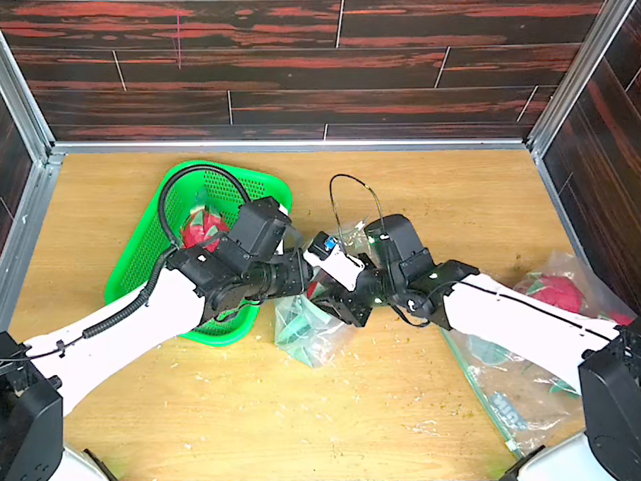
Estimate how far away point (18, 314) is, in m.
0.97
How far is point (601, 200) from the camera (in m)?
1.04
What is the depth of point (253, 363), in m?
0.91
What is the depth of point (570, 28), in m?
1.01
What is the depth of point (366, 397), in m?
0.87
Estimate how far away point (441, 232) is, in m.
1.07
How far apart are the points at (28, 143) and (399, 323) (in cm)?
91.7
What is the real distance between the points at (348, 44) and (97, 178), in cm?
63.1
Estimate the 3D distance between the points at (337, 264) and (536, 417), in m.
0.43
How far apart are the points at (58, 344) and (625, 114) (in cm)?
102.9
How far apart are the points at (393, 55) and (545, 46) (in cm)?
30.7
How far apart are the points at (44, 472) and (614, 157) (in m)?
1.07
